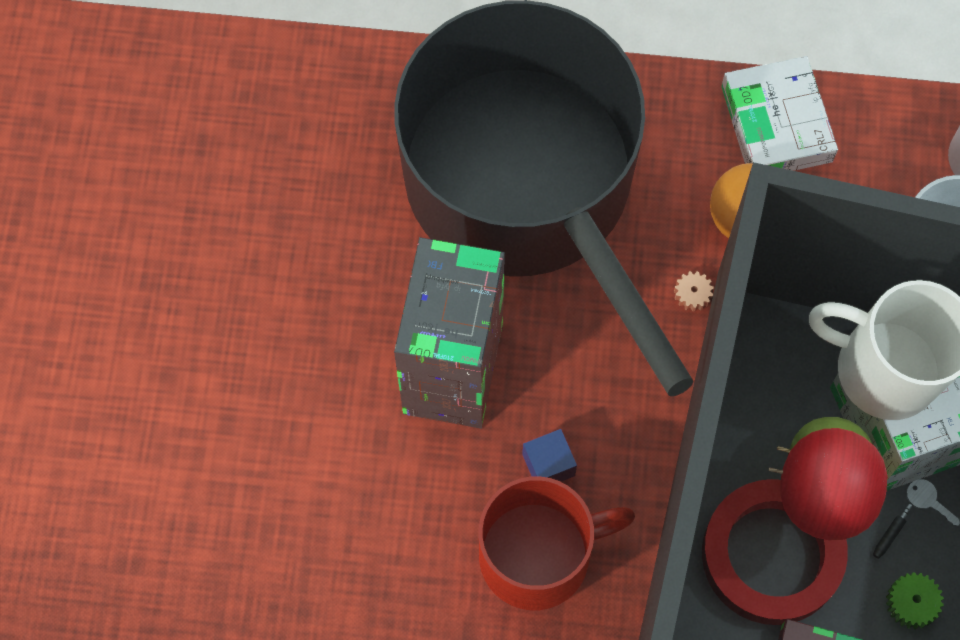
I'm wondering how far the cube near (550, 457) is from the mug near (904, 341). In m, please. No need to be exact.
Answer: ~0.3 meters
Looking at this photo, what's the depth of the mug near (904, 341)? In m, please. No need to be exact.
Answer: ~1.4 meters
Tell me if the cube near (550, 457) is nearer to the camera than 0.8 meters. (Y/N)
Answer: N
What's the range from the camera to the box near (779, 115)? In m, please. No need to be exact.
Answer: ~1.6 meters
Could you estimate how far the surface at (523, 144) is from the camera? In m, please. No need to be exact.
Answer: ~1.6 meters
What's the z-distance of the surface at (264, 94) from the camera? In m, please. No need to be exact.
Answer: ~1.6 meters
Give me the depth of the surface at (344, 309). In m, please. No need to be exact.
Answer: ~1.6 meters
